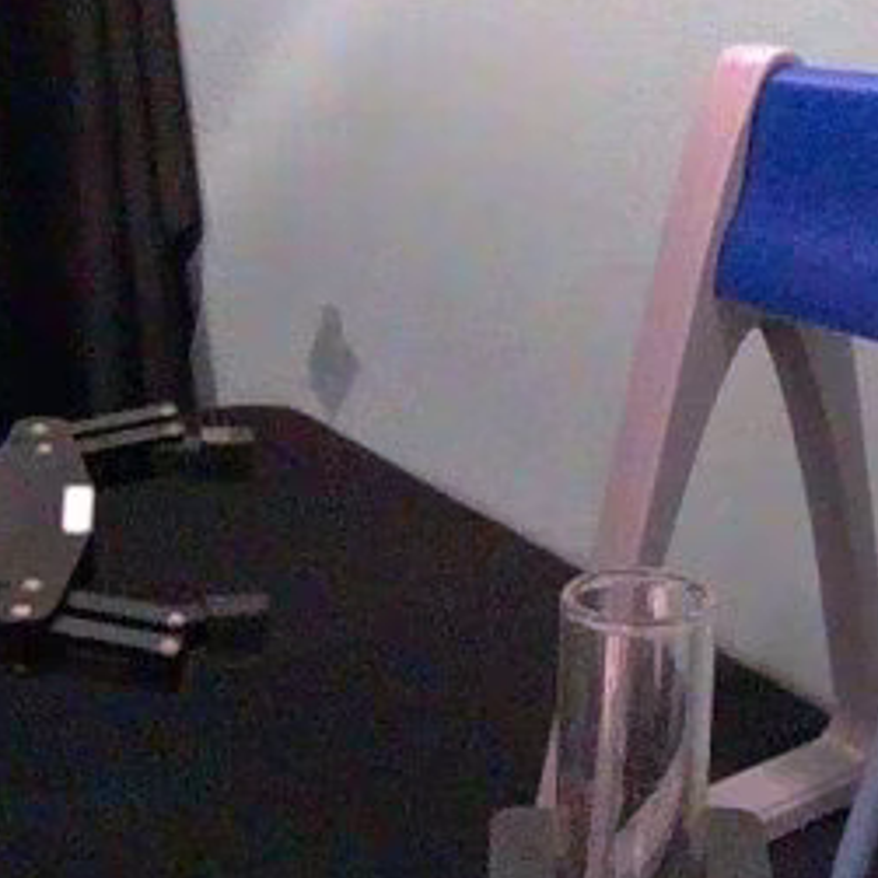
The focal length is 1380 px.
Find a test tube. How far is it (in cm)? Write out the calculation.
Position in the image: (634, 729)
Edge pixels: (557, 848), (701, 848)
Span in pixels = 701 - 557 = 144 px
True span ≈ 1.5 cm
Distance from the camera = focal length × true span / span in pixels = 1380 × 1.5 / 144 = 14.4 cm
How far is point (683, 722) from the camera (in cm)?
14.1
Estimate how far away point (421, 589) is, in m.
0.68
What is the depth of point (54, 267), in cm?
99.7
